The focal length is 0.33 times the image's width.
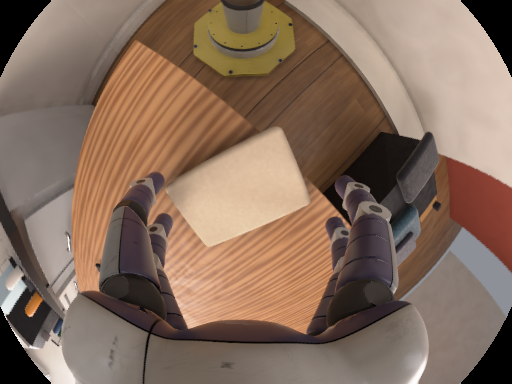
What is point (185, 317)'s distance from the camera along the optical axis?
404 mm

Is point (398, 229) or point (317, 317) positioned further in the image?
point (398, 229)

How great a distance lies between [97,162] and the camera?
20.7cm

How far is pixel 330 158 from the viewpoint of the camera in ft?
3.248

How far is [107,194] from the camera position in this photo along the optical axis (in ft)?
0.763

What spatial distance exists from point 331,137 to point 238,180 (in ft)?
3.058

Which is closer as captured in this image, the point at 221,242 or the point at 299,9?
the point at 221,242

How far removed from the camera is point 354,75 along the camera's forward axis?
2.537 feet

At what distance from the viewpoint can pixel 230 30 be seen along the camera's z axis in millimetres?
542

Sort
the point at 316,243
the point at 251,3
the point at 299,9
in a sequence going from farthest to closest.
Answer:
the point at 299,9 > the point at 251,3 > the point at 316,243

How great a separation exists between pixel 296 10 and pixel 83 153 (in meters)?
1.237

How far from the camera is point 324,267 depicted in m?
0.327

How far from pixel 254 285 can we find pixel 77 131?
1.105 meters

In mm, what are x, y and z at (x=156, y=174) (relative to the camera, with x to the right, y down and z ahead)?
(-117, -20, 174)

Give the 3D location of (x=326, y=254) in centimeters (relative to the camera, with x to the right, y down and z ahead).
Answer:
(14.5, 12.8, 31.0)

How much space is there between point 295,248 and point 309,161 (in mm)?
797

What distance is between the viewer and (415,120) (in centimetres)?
83.2

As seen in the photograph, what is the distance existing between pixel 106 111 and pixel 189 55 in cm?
84.7

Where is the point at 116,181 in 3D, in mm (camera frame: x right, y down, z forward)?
(-244, -18, 225)

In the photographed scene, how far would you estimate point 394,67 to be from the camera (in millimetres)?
669

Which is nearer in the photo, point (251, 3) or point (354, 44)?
point (251, 3)

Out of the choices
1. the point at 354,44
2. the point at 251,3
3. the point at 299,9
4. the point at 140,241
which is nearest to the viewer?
the point at 140,241

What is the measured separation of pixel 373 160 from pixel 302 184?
926 millimetres
